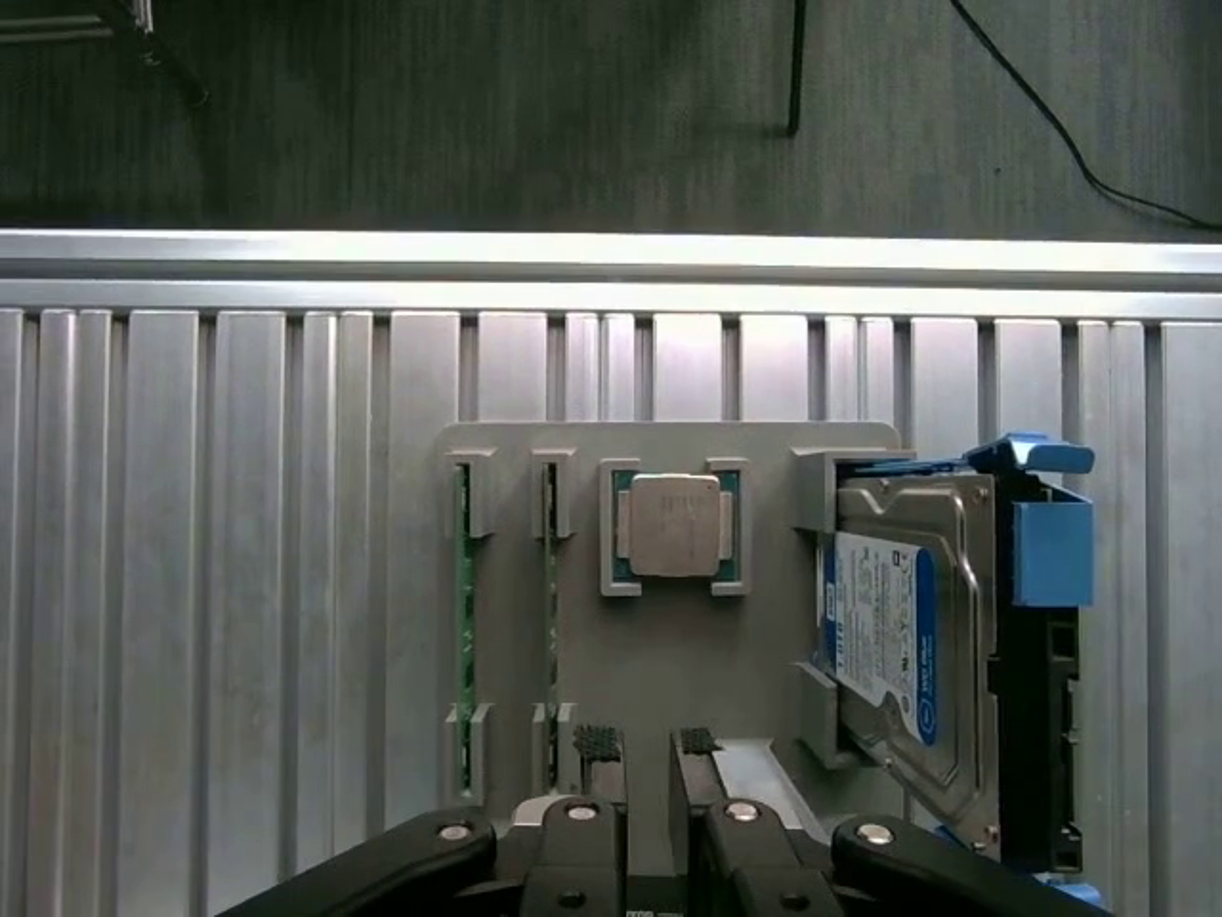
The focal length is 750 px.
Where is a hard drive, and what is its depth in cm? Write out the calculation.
Location: (909, 554)
Edge pixels: (905, 478), (908, 788)
Span in pixels = sqrt((908 - 905)^2 + (788 - 478)^2) = 310 px
Real span: about 9.8 cm
Distance = focal length * real span / span in pixels = 750 * 9.8 / 310 = 23.7 cm
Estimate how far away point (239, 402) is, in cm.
34.0
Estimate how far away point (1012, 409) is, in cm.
34.8
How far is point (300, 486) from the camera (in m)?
0.340
